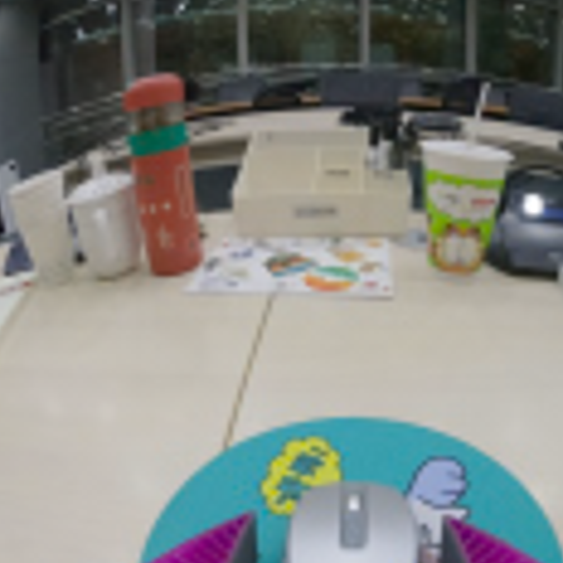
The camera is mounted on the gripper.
the spot at pixel 405,526 distance from lens: 6.2 in
closest between the spot at pixel 259,75 and the spot at pixel 293,521: The spot at pixel 293,521
additional distance the spot at pixel 541,70 beyond the spot at pixel 497,516: 156.5 in
estimated 3D distance, the spot at pixel 497,516 to the spot at pixel 541,70: 228.3 in
depth of the spot at pixel 123,36: 162.6 in
sensor-to-spot at pixel 162,235 distance: 18.0 in
